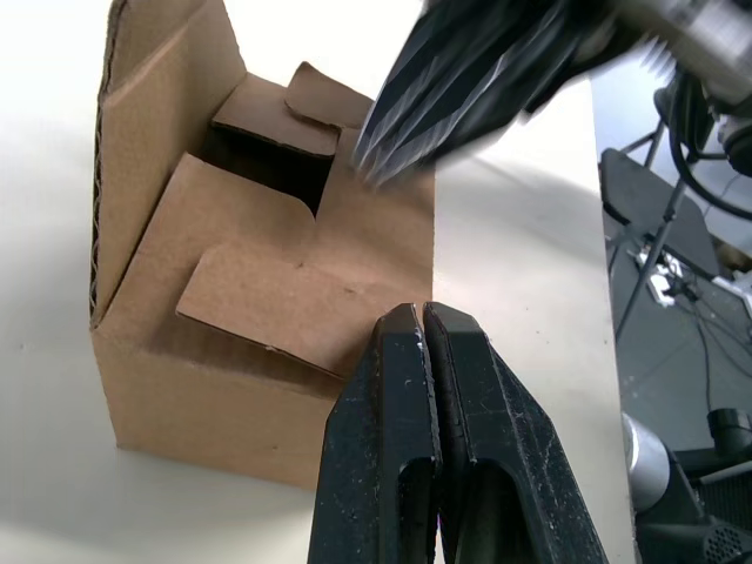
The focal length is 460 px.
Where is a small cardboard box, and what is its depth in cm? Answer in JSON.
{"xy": [249, 264], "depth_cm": 9.0}
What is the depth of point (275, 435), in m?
0.104
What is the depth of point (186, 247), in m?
0.091
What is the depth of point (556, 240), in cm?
29.4
